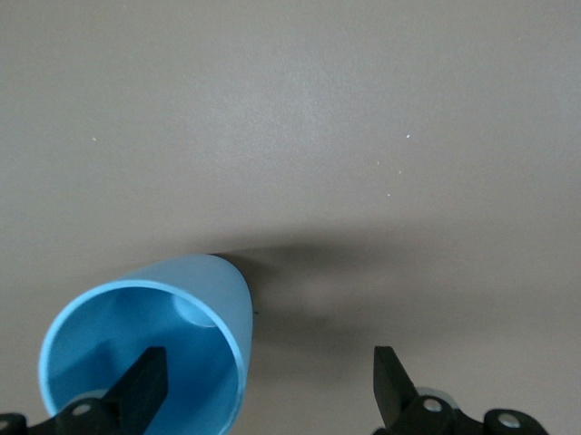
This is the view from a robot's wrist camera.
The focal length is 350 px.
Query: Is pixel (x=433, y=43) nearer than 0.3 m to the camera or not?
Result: Yes.
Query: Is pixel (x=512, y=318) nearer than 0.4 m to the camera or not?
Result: Yes.
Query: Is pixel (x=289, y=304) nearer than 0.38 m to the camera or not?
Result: Yes.
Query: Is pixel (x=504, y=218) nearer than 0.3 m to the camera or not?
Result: Yes.
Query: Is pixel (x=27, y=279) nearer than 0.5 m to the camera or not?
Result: Yes.
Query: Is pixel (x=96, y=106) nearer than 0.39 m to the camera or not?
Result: Yes.
